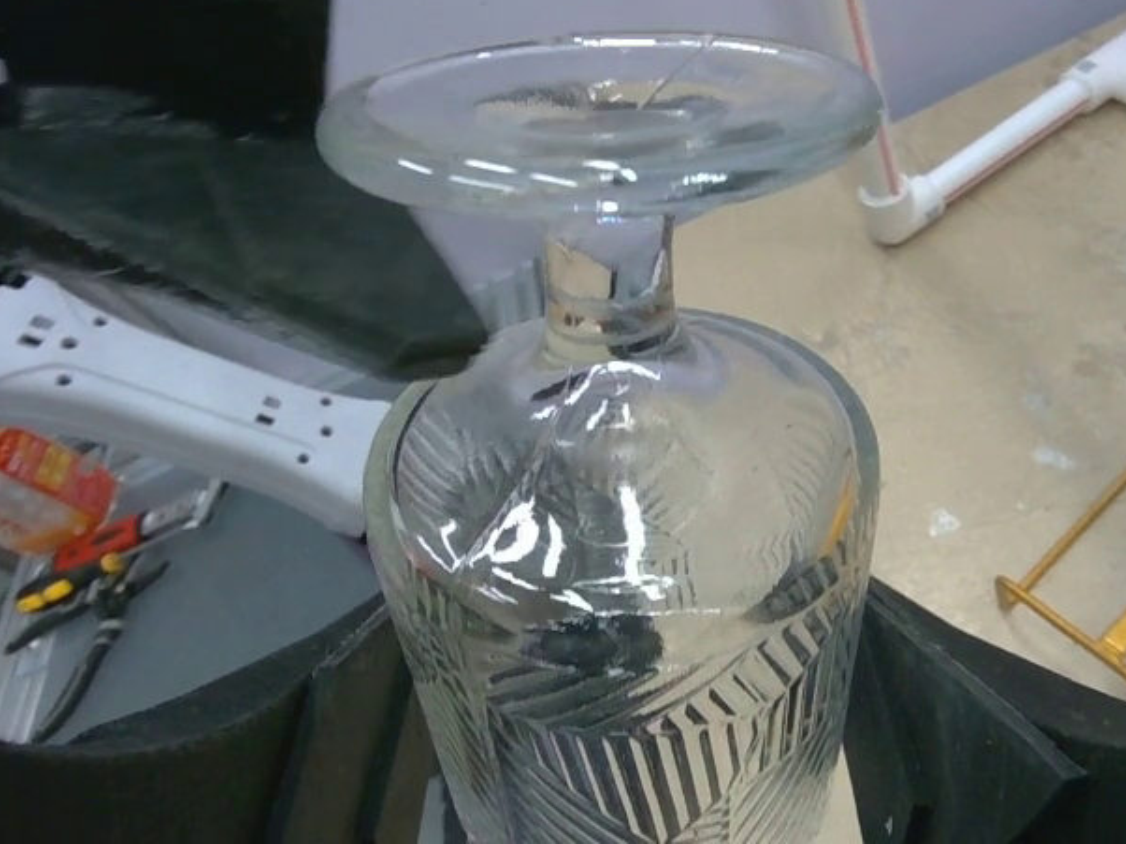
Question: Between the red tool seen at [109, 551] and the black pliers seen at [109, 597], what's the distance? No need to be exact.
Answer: about 5 centimeters

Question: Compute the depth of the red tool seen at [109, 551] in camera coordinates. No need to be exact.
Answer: about 72 centimeters

